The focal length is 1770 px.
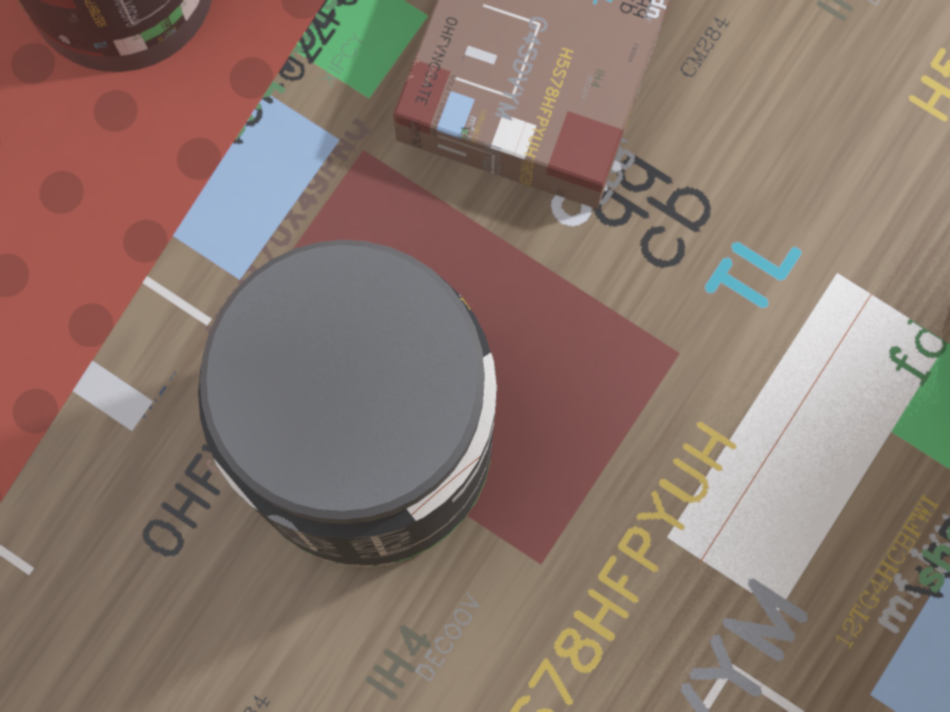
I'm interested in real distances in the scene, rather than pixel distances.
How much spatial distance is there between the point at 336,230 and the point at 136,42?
90 millimetres

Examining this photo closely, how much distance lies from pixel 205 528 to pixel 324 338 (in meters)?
0.132

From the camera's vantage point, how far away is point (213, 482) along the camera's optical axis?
57.7 cm

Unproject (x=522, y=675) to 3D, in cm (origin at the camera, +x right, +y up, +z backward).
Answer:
(1.5, -10.2, -56.4)

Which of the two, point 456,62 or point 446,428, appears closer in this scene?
point 446,428

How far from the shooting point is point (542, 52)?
0.576m

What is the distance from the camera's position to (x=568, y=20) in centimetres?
57.8

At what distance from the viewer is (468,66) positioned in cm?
57.5

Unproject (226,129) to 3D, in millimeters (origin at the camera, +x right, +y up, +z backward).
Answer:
(-84, 77, -600)

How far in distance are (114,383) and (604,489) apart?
16.5 cm

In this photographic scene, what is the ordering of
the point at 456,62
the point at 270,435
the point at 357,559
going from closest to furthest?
1. the point at 270,435
2. the point at 357,559
3. the point at 456,62

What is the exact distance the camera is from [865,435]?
1.904ft

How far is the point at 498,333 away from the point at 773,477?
0.334ft

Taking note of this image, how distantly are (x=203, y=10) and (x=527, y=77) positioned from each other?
116 mm

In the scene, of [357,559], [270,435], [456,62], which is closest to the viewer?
[270,435]

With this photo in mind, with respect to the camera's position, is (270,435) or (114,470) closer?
(270,435)

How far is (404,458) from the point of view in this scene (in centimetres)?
46.0

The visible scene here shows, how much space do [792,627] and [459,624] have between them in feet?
0.350

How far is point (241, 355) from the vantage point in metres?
0.465

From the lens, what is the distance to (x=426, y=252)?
59.2 cm

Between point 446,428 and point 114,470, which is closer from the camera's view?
point 446,428

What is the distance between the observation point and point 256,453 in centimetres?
46.0

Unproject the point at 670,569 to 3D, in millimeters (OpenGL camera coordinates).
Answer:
(63, -69, -571)
